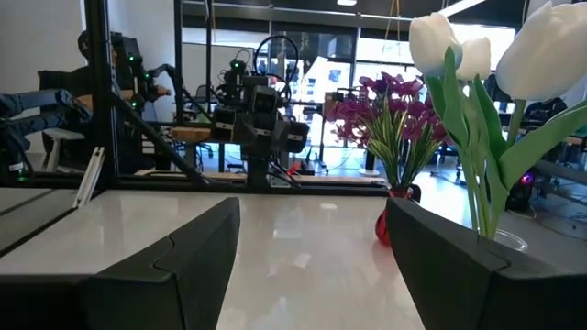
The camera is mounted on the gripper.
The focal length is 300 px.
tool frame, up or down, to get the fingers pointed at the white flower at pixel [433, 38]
up
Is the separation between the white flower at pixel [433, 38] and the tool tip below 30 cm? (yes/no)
Yes.
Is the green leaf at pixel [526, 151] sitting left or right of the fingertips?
right
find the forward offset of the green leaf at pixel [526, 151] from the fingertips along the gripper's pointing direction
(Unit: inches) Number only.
3.3
